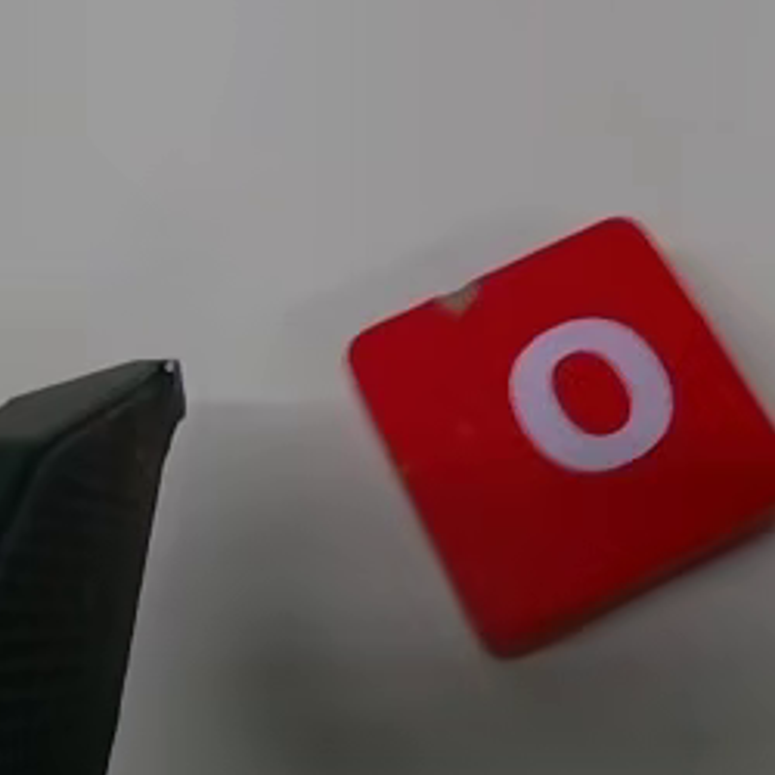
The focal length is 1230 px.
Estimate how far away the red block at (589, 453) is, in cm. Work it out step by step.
Actual size ≈ 3.1 cm
Edges: (498, 271), (653, 582)
Apparent size = √((653 - 498)² + (582 - 271)²) = 347 px
Distance = focal length · actual size / apparent size = 1230 · 3.1 / 347 = 11.0 cm
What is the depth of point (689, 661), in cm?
10.6
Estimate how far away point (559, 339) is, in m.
0.110
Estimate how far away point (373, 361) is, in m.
0.110
